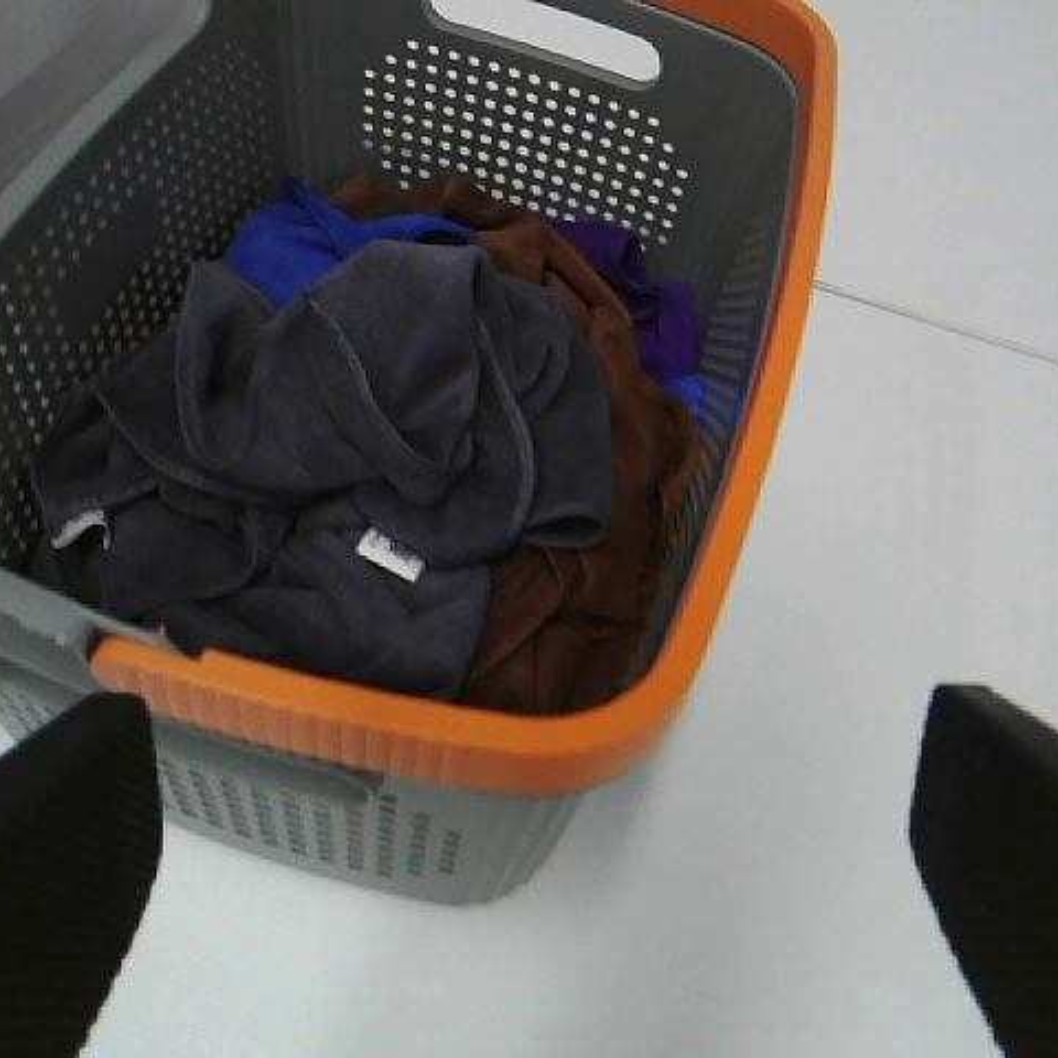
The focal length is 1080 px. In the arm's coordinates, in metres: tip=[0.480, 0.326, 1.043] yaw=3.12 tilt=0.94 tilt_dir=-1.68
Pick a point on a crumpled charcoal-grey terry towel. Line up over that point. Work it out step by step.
Crumpled charcoal-grey terry towel: pixel (331, 472)
Where the gripper would land: (410, 1054)
Offset right in the picture ≈ -0.046 m
Offset up in the picture ≈ 0.189 m
Picture right, in the arm's axes = (cos(yaw), sin(yaw)) = (cos(3.12), sin(3.12)) = (-1.000, 0.022)
Picture up, in the arm's axes = (-sin(yaw), cos(yaw)) = (-0.022, -1.000)
Move = offset right * picture right + offset up * picture up = -0.046 * (-1.000, 0.022) + 0.189 * (-0.022, -1.000) = (0.042, -0.190) m
New position = tip + move = (0.480, 0.326) + (0.042, -0.190) = (0.522, 0.136) m
Length of the move = sqrt(0.042^2 + (-0.190)^2) = 0.195 m
Lined up before the move (within 0.02 m)? 0.195 >= 0.02, so no
